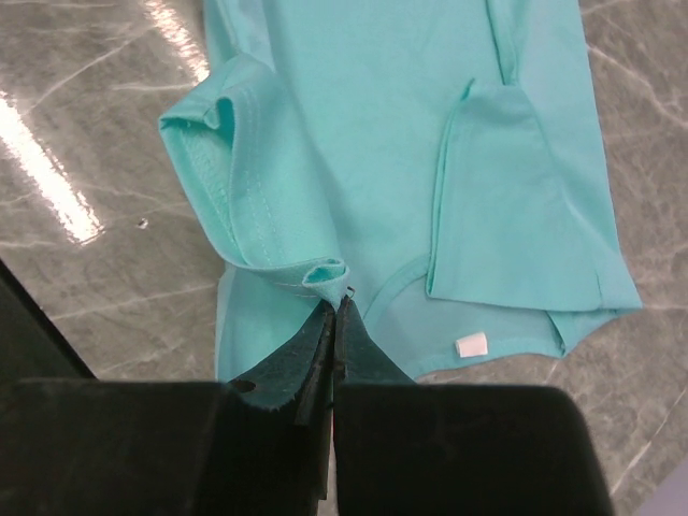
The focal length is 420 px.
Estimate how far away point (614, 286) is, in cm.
33.9
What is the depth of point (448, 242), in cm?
31.2
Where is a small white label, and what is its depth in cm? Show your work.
Pixel: (474, 344)
Opposite edges: (456, 350), (487, 342)
Span in the image = sqrt((487 - 456)**2 + (350 - 342)**2) = 32 px
Physical span ~ 2.5 cm
Distance from the camera = focal length * physical span / span in the image = 420 * 2.5 / 32 = 32.8 cm
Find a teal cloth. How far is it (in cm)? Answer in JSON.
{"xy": [400, 151], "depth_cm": 30.1}
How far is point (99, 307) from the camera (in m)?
0.250
